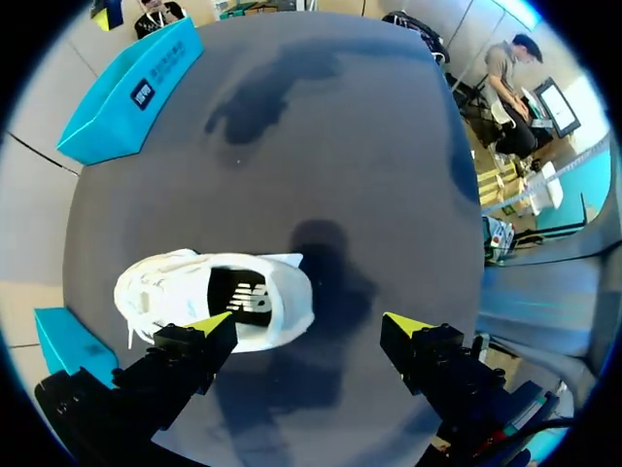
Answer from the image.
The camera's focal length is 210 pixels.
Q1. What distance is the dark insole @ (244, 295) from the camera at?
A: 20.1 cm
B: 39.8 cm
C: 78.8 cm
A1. A: 20.1 cm

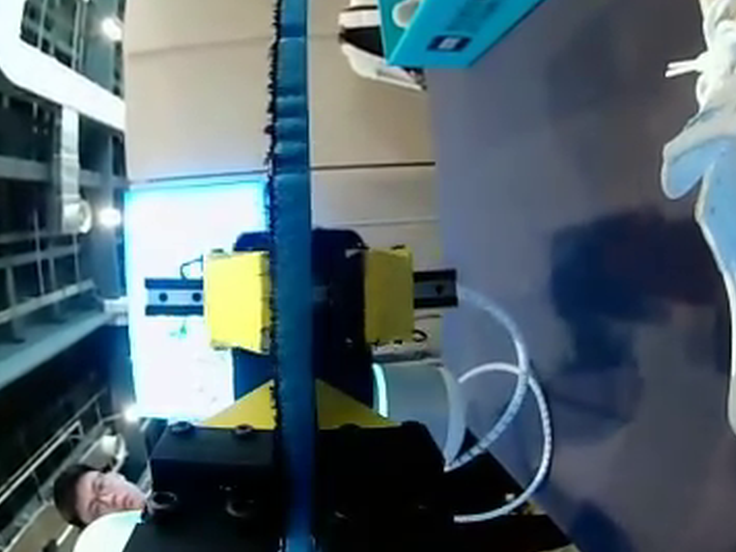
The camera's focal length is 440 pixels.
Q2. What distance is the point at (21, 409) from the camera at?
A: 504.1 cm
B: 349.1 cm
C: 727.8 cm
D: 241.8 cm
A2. A: 504.1 cm

